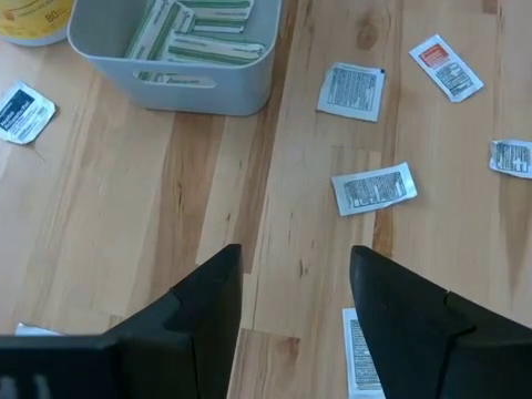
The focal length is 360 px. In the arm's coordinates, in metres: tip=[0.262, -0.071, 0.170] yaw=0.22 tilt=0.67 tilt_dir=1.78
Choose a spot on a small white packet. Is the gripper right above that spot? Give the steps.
Small white packet: at (435, 55)
Going straight down, the gripper lands at: (283, 299)
Offset right in the picture ~ 0.134 m
Offset up in the picture ~ 0.201 m
Picture right, in the arm's axes = (cos(yaw), sin(yaw)) = (cos(0.22), sin(0.22)) = (0.976, 0.218)
Picture up, in the arm's axes = (-sin(yaw), cos(yaw)) = (-0.218, 0.976)
Move = offset right * picture right + offset up * picture up = 0.134 * (0.976, 0.218) + 0.201 * (-0.218, 0.976) = (0.087, 0.225) m
Target = tip + move = (0.262, -0.071) + (0.087, 0.225) = (0.349, 0.154) m
Distance to move = sqrt(0.087**2 + 0.225**2) = 0.241 m
Lined up (within 0.02 m)? 0.241 >= 0.02, so no
